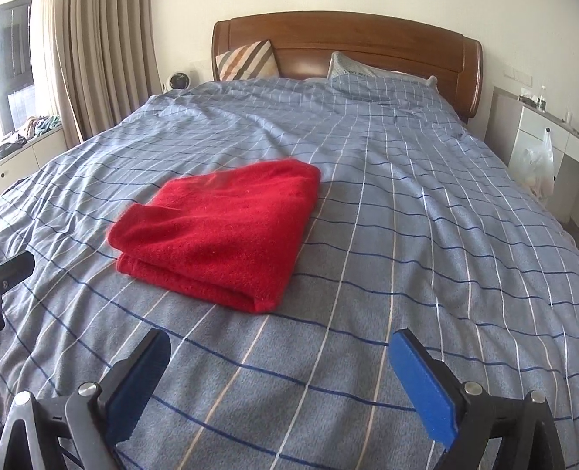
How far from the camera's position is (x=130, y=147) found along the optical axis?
57.9 cm

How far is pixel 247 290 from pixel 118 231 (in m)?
0.144

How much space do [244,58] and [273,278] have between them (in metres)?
1.765

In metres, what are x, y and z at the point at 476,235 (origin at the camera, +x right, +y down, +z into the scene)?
(0.252, -0.005, 0.299)

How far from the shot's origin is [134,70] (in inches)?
67.11

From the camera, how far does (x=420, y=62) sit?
1252 mm

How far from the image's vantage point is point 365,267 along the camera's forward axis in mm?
257

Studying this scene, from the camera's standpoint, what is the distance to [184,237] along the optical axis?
0.230 metres

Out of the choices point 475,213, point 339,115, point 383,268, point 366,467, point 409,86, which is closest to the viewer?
point 366,467

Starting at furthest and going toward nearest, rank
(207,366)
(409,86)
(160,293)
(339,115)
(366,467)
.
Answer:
1. (409,86)
2. (339,115)
3. (160,293)
4. (207,366)
5. (366,467)

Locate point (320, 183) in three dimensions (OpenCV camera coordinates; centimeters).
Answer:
(4.7, -7.8, 39.9)

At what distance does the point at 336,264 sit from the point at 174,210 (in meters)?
0.184

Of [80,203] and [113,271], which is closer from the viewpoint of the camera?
[113,271]

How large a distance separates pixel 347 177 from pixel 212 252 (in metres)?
0.275

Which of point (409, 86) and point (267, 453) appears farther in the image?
point (409, 86)

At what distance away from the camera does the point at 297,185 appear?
1.112ft

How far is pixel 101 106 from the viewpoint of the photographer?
1.499m

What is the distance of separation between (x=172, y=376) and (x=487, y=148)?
0.980 m

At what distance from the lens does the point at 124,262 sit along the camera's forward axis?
0.236m

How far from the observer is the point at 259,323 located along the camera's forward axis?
8.00 inches

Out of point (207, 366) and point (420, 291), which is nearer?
point (207, 366)

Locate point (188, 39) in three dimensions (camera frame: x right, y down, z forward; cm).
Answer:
(-79.6, -163.1, 166.1)

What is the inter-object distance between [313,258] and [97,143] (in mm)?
834
